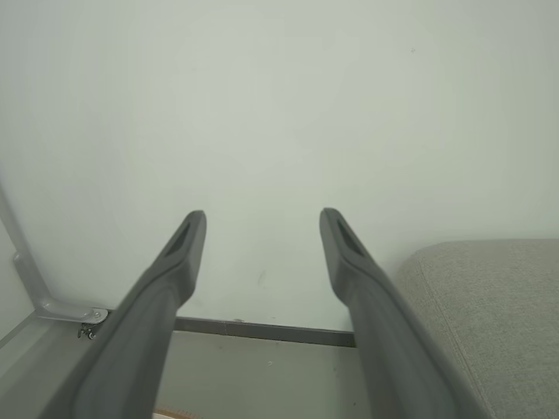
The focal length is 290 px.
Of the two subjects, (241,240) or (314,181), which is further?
(241,240)

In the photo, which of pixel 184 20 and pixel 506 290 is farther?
pixel 184 20

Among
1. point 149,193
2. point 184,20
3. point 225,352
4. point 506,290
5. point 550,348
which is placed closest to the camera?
point 550,348

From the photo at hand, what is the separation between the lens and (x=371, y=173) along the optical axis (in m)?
0.49

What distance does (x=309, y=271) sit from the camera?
60.1cm

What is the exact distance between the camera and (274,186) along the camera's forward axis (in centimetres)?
52.0

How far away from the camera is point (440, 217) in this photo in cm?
51.0

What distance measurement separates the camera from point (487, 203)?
19.25 inches

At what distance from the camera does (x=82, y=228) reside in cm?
61.8

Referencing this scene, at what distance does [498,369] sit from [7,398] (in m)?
0.89

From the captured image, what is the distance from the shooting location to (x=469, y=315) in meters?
0.33

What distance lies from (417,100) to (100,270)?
0.75 meters

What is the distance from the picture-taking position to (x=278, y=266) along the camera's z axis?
60.6 centimetres

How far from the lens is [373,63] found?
0.42 metres

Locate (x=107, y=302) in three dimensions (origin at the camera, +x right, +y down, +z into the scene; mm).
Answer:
(-454, 247, 717)

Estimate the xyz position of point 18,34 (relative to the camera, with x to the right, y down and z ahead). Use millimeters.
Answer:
(-452, -307, 436)

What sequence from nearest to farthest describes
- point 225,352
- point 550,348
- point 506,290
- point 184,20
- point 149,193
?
point 550,348 < point 506,290 < point 184,20 < point 149,193 < point 225,352

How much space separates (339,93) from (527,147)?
0.923ft

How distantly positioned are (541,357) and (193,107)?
0.52 meters

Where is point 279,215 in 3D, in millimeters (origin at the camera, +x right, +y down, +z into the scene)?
(0, 11, 547)

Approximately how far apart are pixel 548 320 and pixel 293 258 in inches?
14.80

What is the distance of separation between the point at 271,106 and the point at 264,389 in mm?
559

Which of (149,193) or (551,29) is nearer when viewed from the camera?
(551,29)
